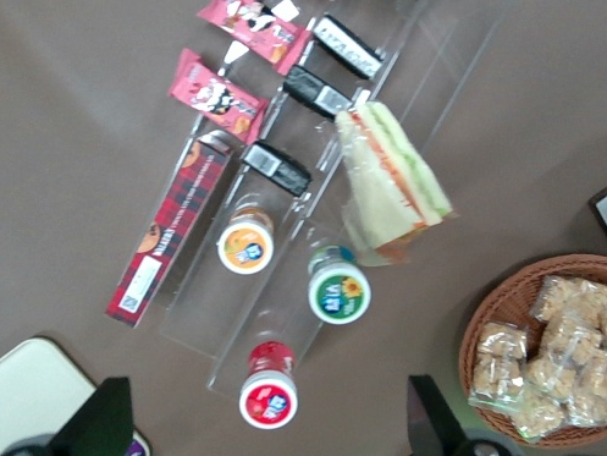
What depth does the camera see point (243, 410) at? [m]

0.456 meters

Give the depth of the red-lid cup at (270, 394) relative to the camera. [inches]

17.8 inches

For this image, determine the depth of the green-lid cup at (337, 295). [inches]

16.8 inches

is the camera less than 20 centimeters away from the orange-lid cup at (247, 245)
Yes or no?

no

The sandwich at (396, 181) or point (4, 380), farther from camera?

point (4, 380)

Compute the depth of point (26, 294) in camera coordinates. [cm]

66.9 centimeters

